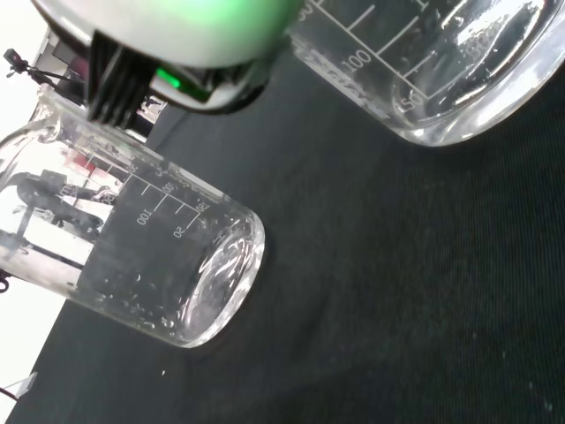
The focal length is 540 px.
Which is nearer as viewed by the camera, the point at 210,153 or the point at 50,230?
the point at 50,230

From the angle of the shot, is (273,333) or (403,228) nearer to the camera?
(403,228)

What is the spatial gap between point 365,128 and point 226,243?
76mm

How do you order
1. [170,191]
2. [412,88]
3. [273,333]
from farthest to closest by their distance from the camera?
[170,191] → [273,333] → [412,88]

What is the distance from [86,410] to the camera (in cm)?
30.5

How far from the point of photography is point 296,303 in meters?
0.17

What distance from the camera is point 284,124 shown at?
0.28 metres

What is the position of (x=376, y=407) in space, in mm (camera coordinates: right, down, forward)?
(20, 43, 120)

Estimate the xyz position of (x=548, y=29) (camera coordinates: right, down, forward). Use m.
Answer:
(0.059, -0.041, 0.121)

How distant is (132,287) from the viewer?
0.21m

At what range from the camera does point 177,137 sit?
52.7 centimetres

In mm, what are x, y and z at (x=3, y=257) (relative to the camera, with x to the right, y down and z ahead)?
(-96, 15, 185)

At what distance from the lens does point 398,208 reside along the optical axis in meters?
0.15

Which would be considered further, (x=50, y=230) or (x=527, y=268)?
(x=50, y=230)

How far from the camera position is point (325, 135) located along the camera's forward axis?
22.4 cm

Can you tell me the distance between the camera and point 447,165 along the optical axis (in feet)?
0.47

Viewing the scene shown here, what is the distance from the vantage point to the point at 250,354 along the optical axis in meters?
0.18

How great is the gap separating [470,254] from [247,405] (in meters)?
0.09

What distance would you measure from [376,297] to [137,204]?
104 mm

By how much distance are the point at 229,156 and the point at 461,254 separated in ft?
0.74

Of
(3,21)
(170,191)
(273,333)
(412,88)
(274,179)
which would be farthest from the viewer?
(3,21)

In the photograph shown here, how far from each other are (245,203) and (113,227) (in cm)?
7.8
